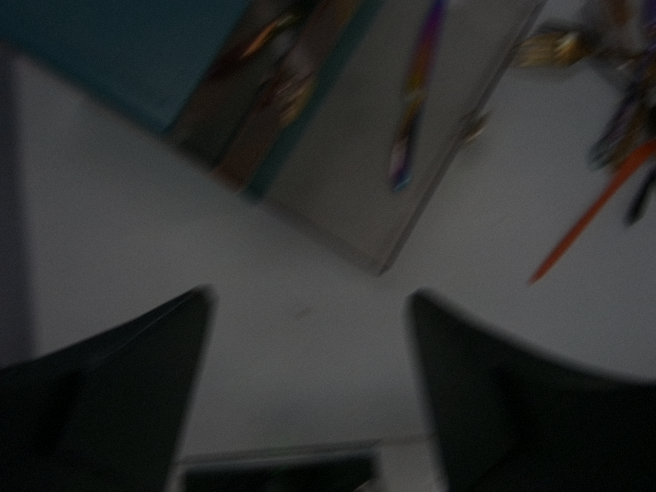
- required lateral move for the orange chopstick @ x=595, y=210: right
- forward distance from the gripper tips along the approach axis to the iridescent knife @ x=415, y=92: 306 mm
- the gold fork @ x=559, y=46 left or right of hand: right
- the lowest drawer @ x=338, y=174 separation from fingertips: 284 mm
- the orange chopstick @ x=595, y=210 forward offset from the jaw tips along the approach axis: 208 mm
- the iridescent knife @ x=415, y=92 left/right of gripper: right
